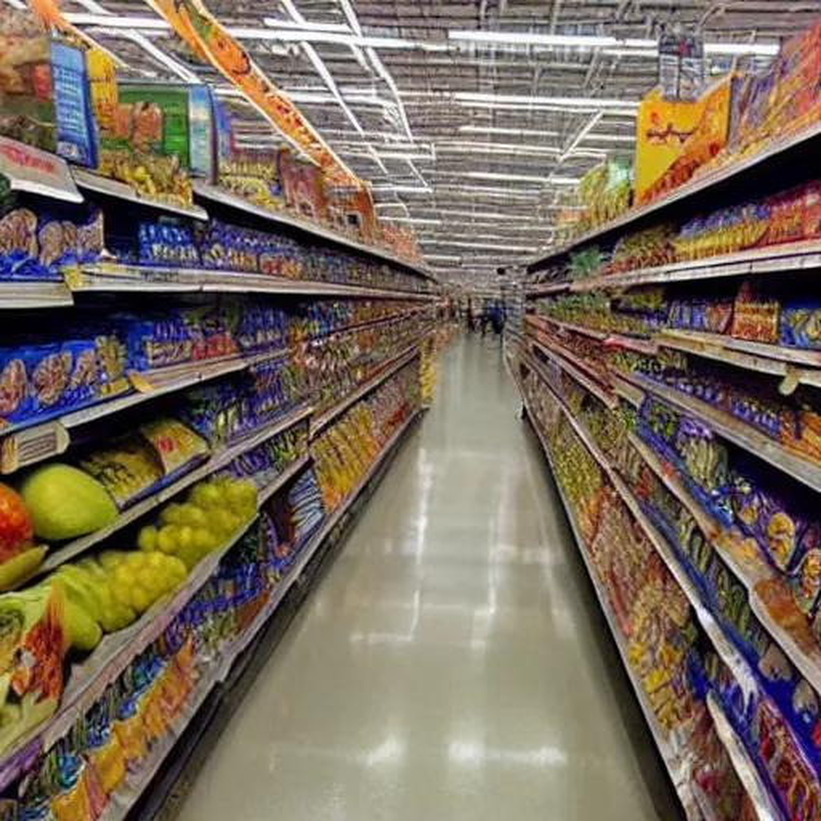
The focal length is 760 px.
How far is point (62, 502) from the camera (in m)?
1.763
